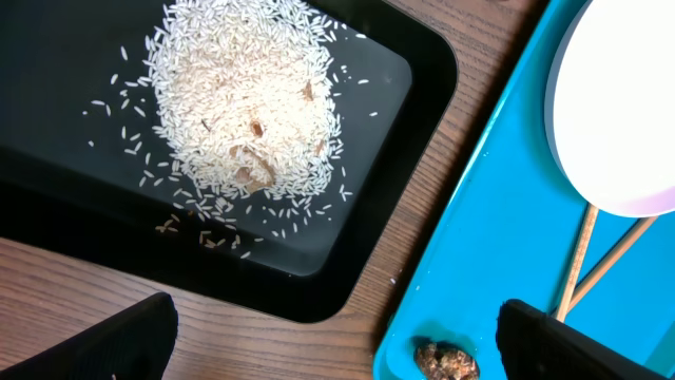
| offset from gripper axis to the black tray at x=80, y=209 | left: 15.6 cm / down: 2.9 cm |
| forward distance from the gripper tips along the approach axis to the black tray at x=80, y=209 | 10.9 cm |
